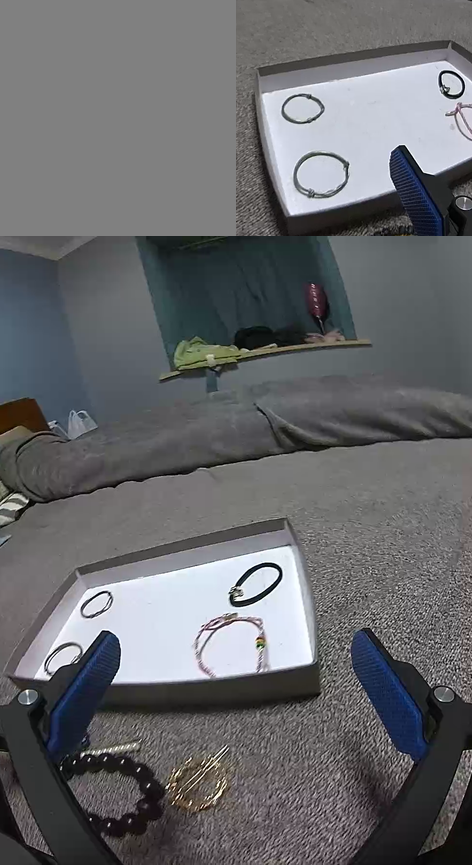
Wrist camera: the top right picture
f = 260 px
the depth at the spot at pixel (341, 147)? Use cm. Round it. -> 25 cm
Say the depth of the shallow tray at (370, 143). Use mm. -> 253 mm
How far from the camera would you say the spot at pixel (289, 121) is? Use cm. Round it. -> 26 cm
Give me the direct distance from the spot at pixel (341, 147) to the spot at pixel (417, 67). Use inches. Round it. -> 7 in
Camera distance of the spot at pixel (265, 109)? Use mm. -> 272 mm
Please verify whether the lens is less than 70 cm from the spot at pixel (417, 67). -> Yes
